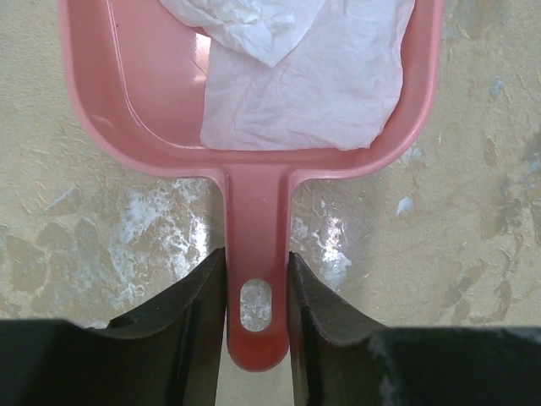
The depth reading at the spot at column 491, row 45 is 0.153 m.
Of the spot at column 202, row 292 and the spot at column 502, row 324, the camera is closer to the spot at column 202, row 292.
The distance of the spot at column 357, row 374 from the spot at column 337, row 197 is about 0.129 m.
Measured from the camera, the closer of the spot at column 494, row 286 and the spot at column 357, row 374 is the spot at column 357, row 374.
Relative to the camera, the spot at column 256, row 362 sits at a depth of 0.141 m.
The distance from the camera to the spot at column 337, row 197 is 0.164 m.
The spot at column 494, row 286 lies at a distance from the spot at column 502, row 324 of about 0.025 m.
